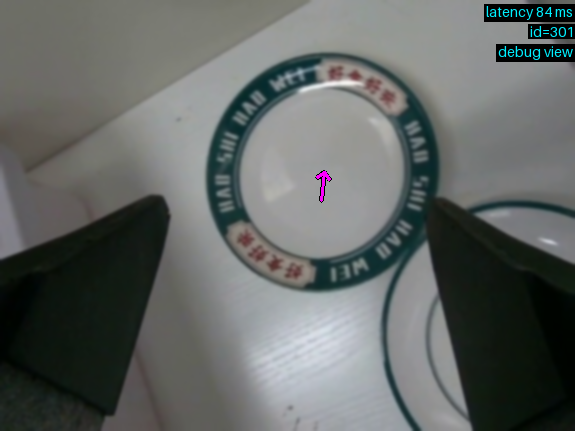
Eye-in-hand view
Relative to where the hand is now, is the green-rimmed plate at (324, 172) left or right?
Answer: right
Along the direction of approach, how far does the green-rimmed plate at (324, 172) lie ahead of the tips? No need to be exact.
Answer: 0.13 m
